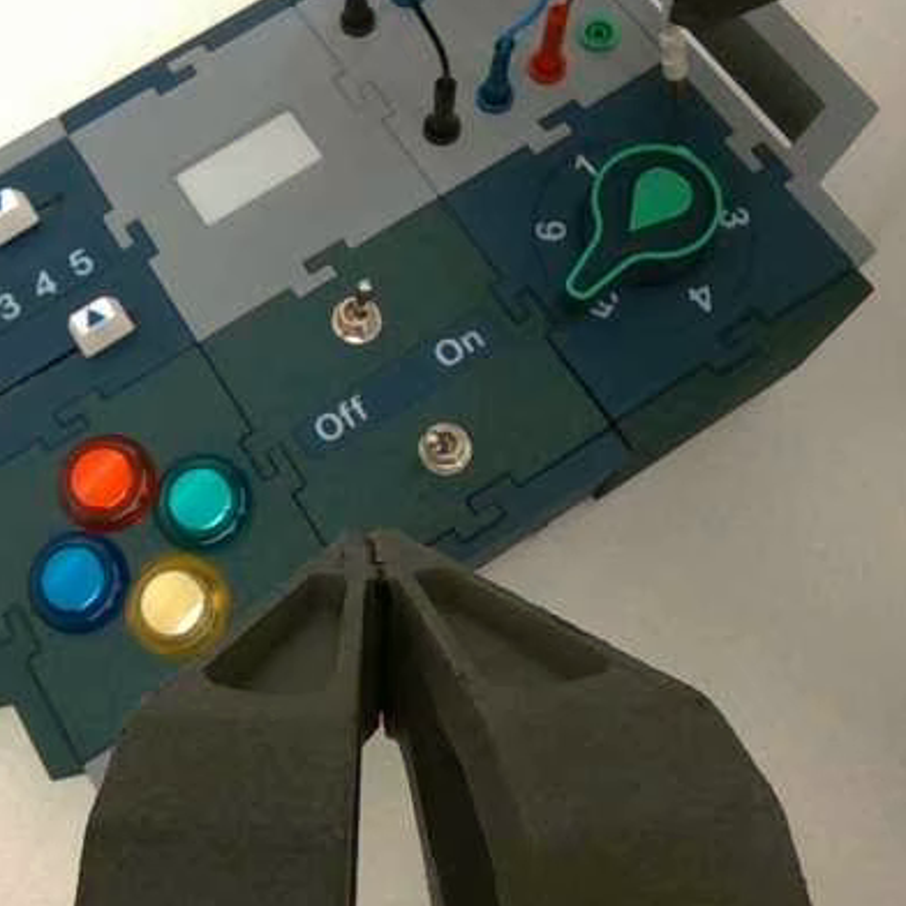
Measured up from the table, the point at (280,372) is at 8.4 cm.
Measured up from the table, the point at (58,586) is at 9.0 cm.
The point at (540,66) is 9.0 cm above the table.
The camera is 40.5 cm above the table.
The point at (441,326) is 8.5 cm above the table.
